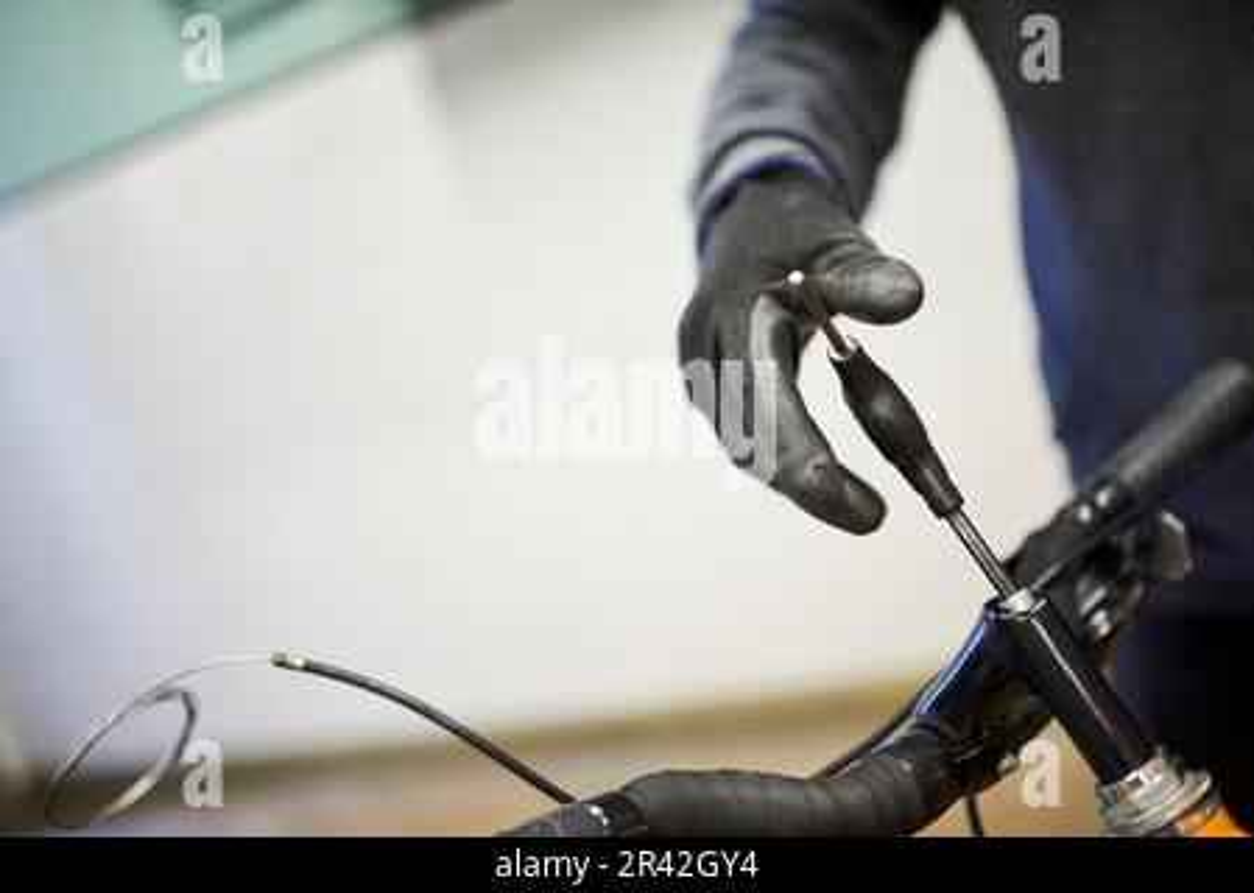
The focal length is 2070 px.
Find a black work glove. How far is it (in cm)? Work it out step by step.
Position in the image: (780, 333)
Edges: (780, 171), (788, 498)
Apparent span = sqrt((788 - 780)^2 + (498 - 171)^2) = 327 px
Actual span ≈ 17.0 cm
Depth = focal length * actual span / apparent span = 2070 * 17.0 / 327 = 107.6 cm
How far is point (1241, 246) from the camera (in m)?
1.316
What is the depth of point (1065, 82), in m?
1.357
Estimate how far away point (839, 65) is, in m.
1.383
